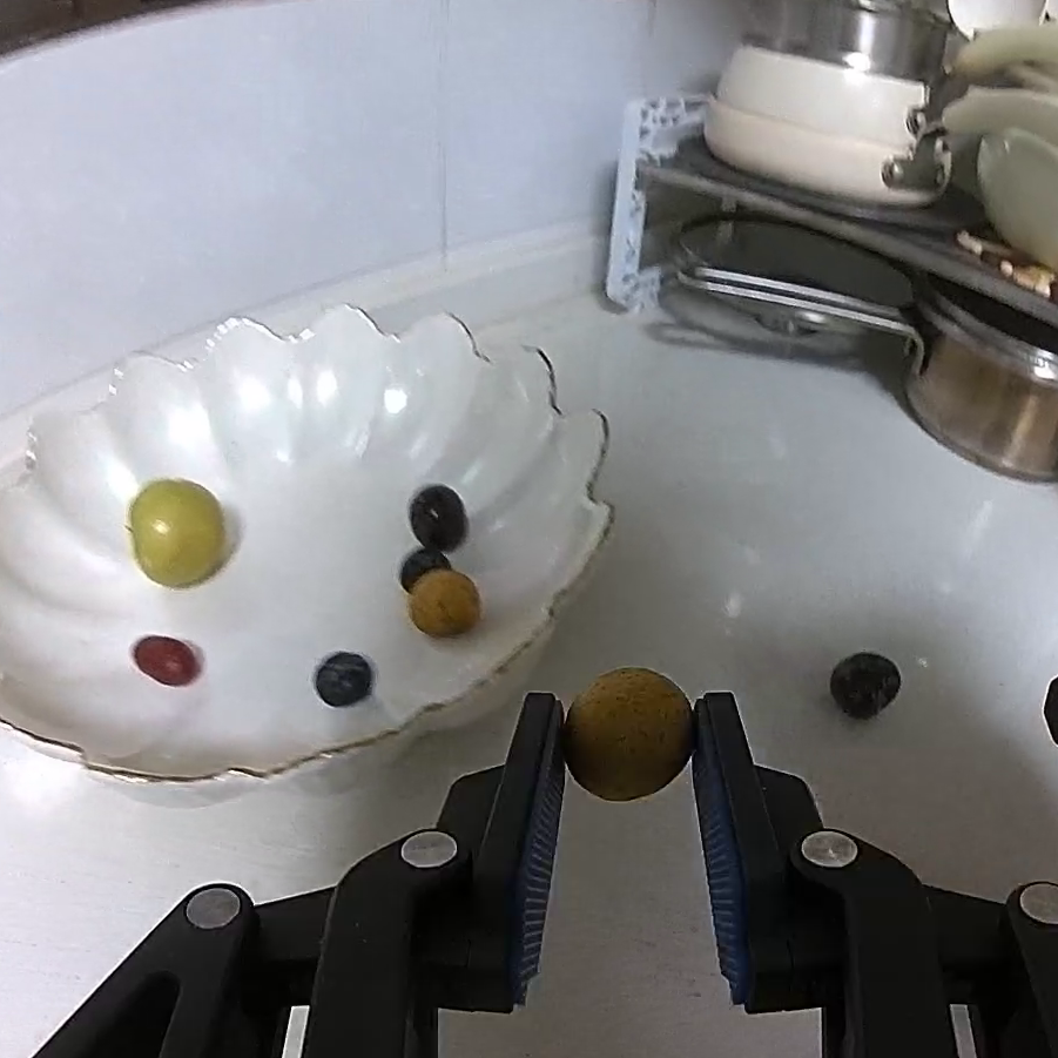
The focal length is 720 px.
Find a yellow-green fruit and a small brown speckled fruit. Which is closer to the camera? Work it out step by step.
Yellow-green fruit: at (175, 519), depth: about 26.1 cm
Small brown speckled fruit: at (632, 720), depth: about 11.2 cm
Compare the depths: 11.2 < 26.1
Closer to the camera: small brown speckled fruit
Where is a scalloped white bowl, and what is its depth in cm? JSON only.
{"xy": [312, 435], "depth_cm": 35.8}
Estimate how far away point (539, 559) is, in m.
0.285
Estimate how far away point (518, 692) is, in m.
0.272
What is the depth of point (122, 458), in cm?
30.1
